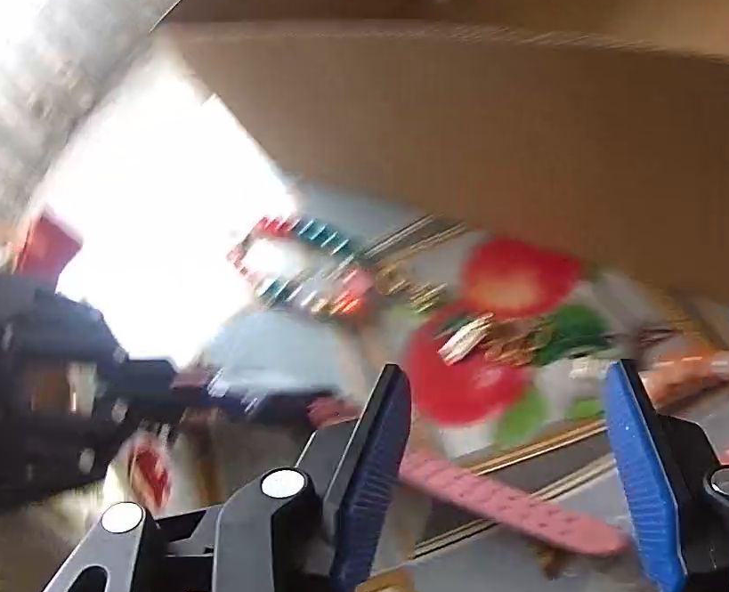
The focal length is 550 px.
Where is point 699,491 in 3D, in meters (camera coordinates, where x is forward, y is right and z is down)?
(0.067, 0.047, 0.031)

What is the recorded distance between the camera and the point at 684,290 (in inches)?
6.48

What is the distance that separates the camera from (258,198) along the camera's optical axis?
305mm

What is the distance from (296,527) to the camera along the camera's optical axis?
0.070 m

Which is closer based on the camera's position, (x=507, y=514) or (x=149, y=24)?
(x=507, y=514)

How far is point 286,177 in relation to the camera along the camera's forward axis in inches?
11.92

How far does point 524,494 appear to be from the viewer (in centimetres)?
15.9

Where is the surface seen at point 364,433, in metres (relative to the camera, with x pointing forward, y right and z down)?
(0.084, -0.001, 0.021)

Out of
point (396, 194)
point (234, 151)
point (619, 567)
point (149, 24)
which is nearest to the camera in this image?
point (619, 567)

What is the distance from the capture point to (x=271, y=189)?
30.4cm

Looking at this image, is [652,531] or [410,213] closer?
[652,531]

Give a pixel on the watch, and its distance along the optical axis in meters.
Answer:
(497,498), 0.161 meters

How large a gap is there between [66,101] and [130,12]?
0.478 m

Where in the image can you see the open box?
(586, 125)

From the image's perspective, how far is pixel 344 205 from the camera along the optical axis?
270mm

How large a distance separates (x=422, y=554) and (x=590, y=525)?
5.6cm

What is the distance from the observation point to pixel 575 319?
183mm

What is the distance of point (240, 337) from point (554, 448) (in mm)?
155

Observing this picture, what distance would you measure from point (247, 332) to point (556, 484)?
159 millimetres
